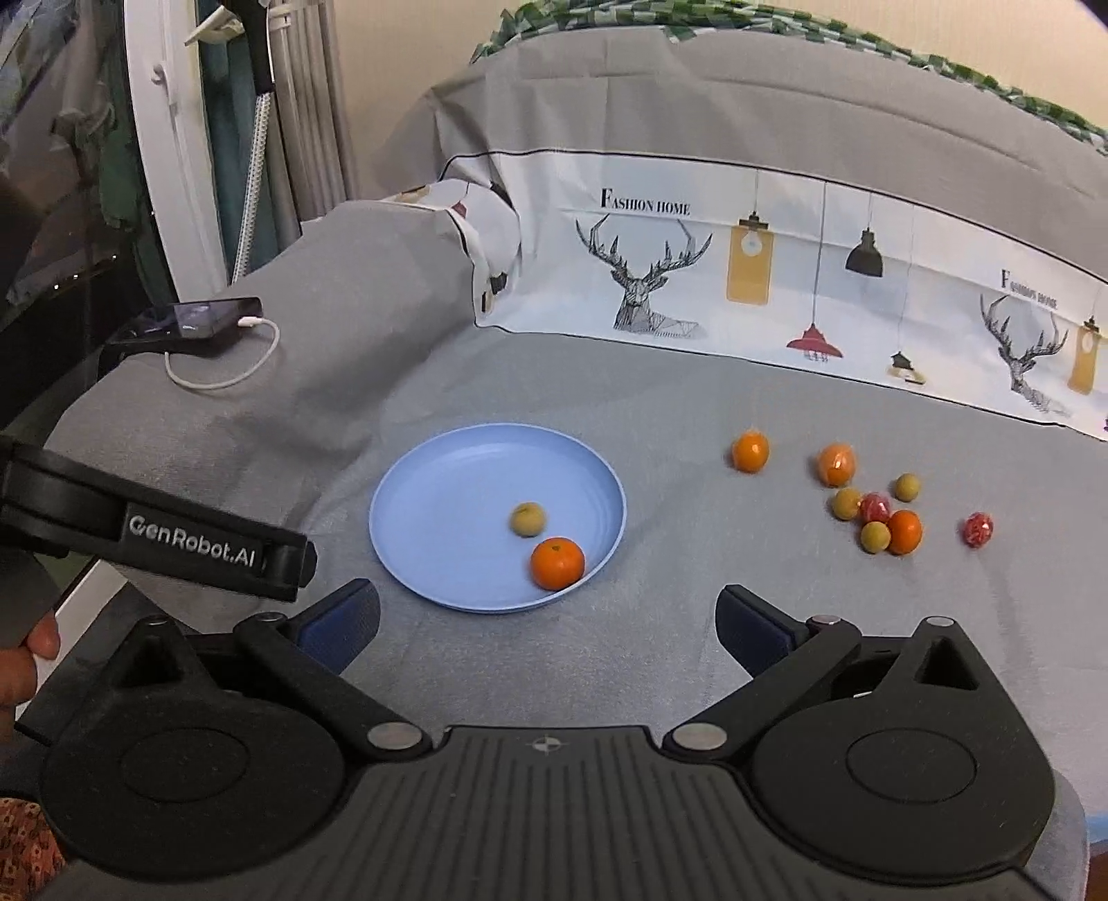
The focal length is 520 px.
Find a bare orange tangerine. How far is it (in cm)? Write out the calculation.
Pixel: (555, 561)
Endpoints: (530, 564), (584, 564)
Apparent span = 584 - 530 = 54 px
Physical span ~ 3.7 cm
Distance = focal length * physical span / apparent span = 520 * 3.7 / 54 = 35.6 cm
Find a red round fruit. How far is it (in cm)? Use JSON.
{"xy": [978, 527], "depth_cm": 35.5}
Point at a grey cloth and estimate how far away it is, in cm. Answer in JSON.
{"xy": [382, 361], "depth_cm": 48.0}
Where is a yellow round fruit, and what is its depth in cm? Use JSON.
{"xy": [528, 518], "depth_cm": 39.2}
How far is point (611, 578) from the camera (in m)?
0.373
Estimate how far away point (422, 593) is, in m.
0.340
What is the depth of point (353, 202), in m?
0.594
